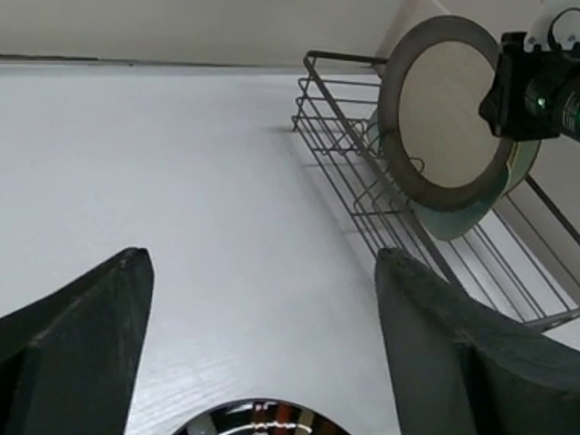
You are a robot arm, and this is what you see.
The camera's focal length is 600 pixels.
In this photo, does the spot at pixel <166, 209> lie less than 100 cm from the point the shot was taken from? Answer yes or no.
yes
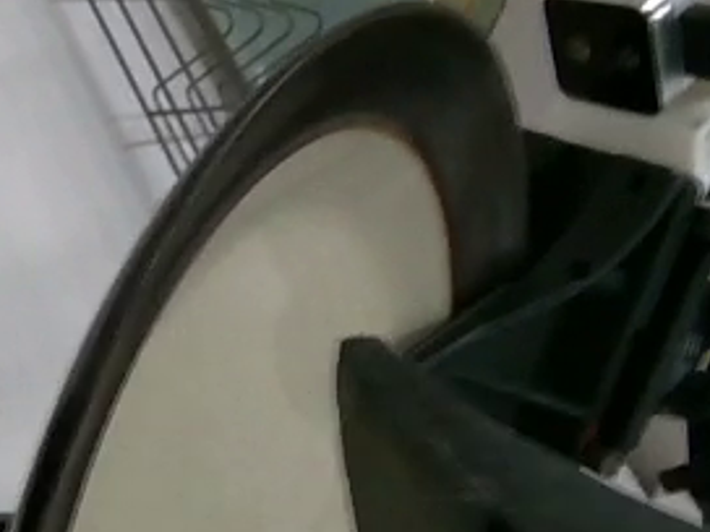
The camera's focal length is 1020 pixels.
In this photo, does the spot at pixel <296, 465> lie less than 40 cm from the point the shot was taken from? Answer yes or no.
yes
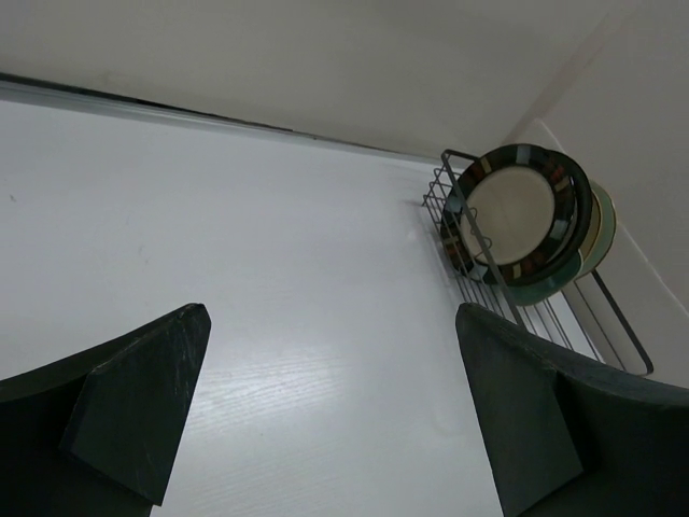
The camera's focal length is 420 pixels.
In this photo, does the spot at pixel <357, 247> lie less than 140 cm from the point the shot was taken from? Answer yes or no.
yes
